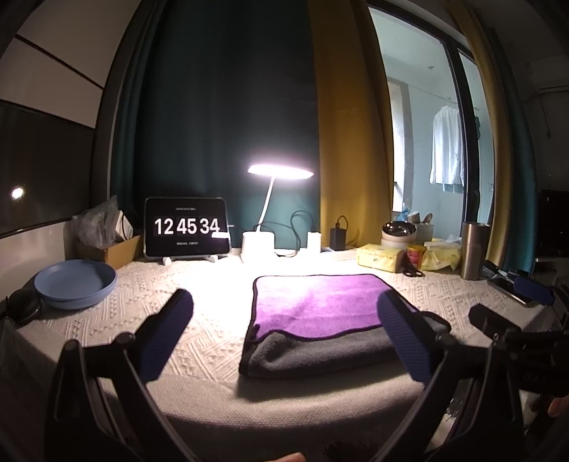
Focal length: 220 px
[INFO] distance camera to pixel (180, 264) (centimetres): 53.4
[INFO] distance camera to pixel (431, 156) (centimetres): 206.3
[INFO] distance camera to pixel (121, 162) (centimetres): 52.9
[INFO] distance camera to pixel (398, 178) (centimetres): 230.5
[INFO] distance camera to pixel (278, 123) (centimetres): 61.9
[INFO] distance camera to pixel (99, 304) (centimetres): 26.9
